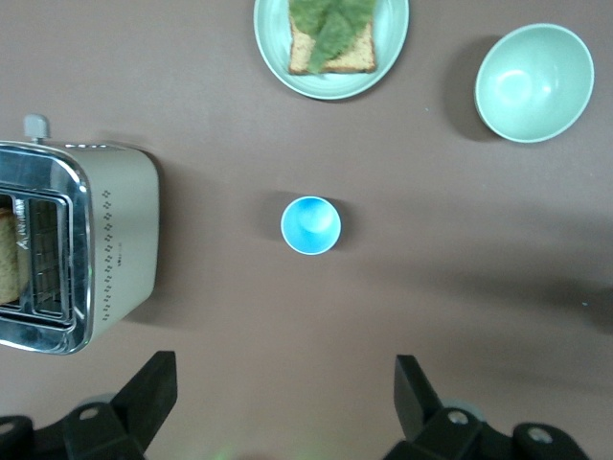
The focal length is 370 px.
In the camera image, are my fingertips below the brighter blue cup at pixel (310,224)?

yes

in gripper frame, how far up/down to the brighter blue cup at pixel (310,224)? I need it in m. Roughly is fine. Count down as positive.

-0.04

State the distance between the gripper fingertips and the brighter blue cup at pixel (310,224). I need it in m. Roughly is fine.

0.40

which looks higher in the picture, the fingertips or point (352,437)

the fingertips

